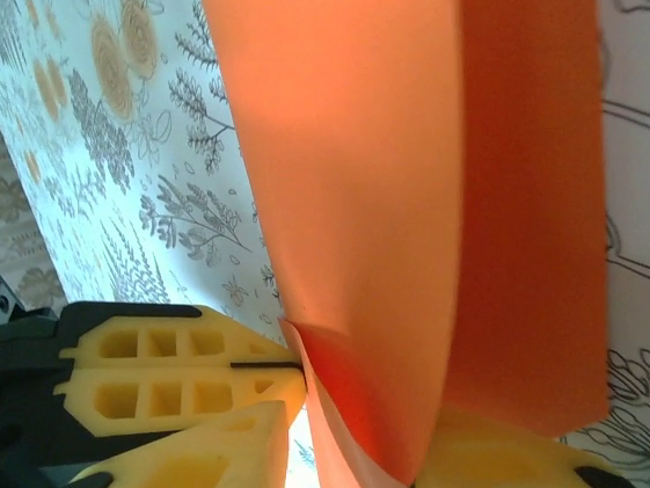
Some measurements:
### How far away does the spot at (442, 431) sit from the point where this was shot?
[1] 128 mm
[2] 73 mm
2

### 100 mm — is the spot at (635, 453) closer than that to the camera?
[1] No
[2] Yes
2

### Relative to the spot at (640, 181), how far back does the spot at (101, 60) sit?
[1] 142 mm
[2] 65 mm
1

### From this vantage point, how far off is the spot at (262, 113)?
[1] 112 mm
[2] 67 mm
1

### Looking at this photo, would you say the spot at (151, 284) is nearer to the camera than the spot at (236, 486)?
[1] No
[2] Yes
1

